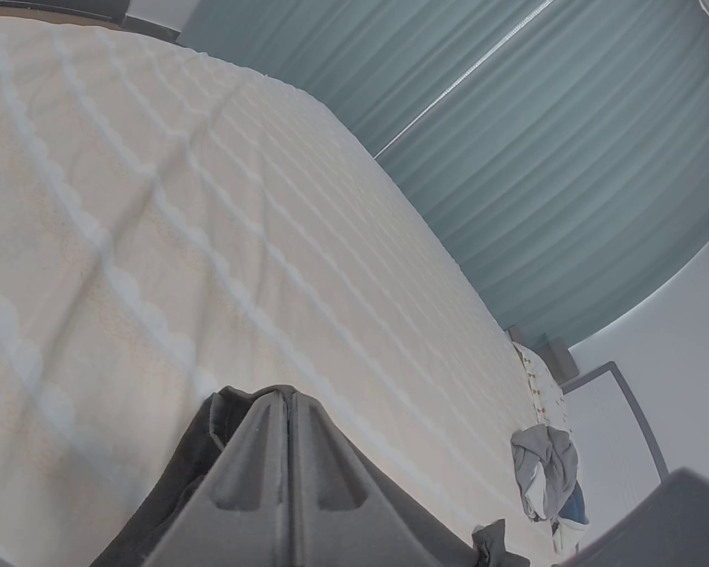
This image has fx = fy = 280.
Prompt: Identify whichever of the spot at (248, 237) and the spot at (308, 259) lies farther from the camera.
A. the spot at (308, 259)
B. the spot at (248, 237)
Response: A

Prompt: Is distance camera to the spot at (328, 16) smaller than 80cm?
A. No
B. Yes
Response: A

Prompt: Which is closest to the camera between the spot at (519, 147) and the spot at (291, 354)?
A. the spot at (291, 354)
B. the spot at (519, 147)
Response: A

